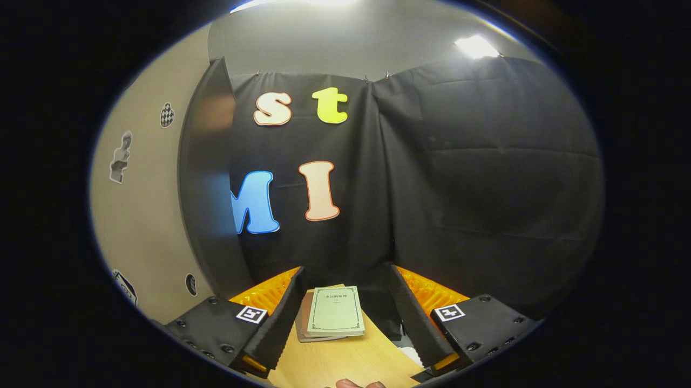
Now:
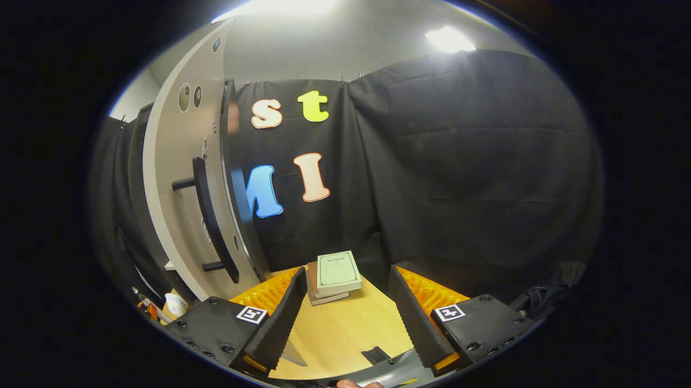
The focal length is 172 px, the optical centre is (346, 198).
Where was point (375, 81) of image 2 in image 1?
[405, 82]
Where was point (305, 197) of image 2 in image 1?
[309, 215]
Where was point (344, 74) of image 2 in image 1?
[368, 73]
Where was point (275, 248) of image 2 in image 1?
[265, 272]
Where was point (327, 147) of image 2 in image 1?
[341, 156]
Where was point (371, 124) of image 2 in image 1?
[397, 132]
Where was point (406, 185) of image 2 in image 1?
[434, 211]
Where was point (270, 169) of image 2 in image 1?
[268, 176]
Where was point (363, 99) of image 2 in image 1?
[390, 102]
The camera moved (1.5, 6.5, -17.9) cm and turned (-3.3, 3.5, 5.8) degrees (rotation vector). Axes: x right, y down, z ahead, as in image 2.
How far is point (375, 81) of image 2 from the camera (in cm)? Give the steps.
In image 1: (405, 82)
Lens distortion: too large to triangulate
Depth ≈ 82.6 cm
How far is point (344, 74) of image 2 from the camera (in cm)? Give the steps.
In image 1: (368, 73)
Lens distortion: too large to triangulate
Depth ≈ 100.0 cm
